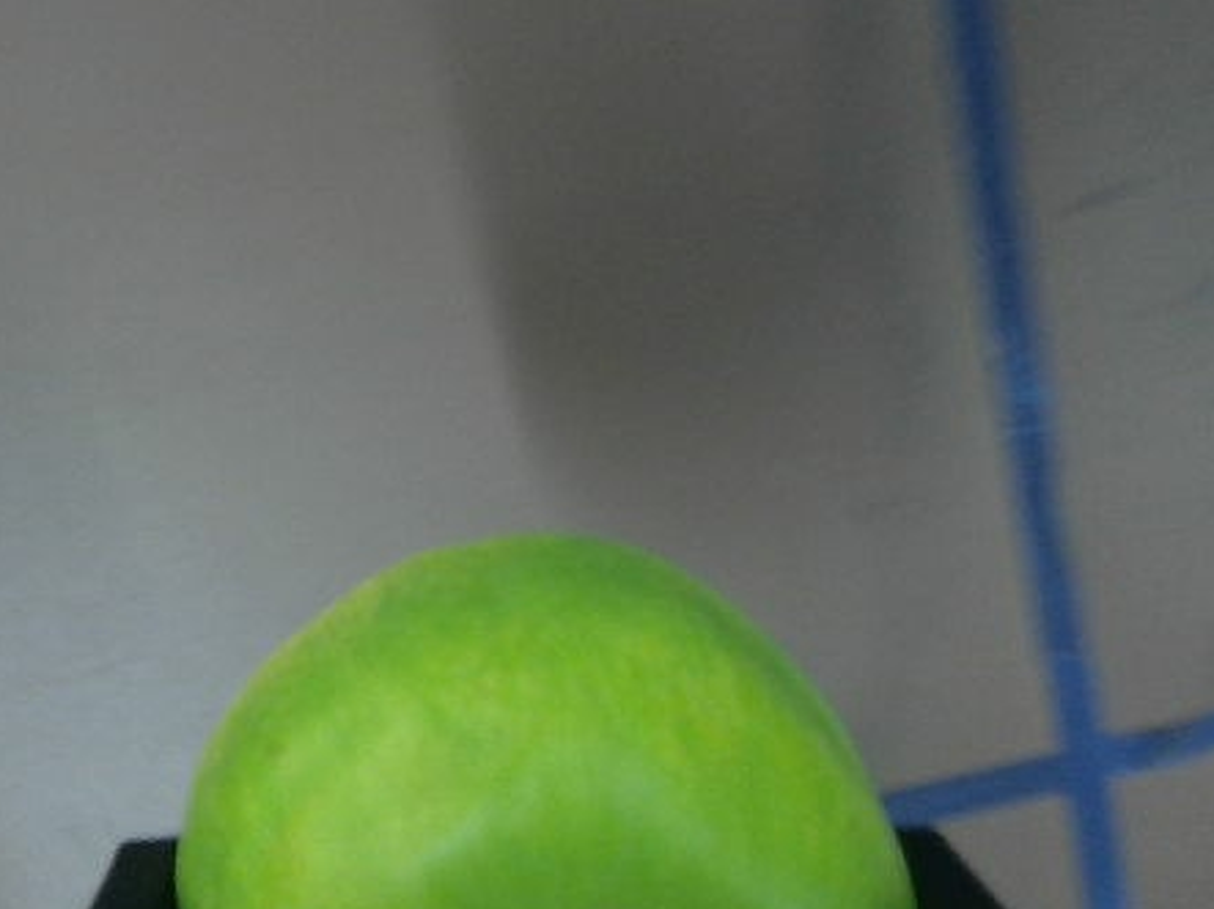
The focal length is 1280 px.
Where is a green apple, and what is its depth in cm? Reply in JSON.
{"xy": [528, 819], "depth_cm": 12.7}
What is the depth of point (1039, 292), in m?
0.258
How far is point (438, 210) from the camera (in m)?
0.255
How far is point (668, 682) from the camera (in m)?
0.135
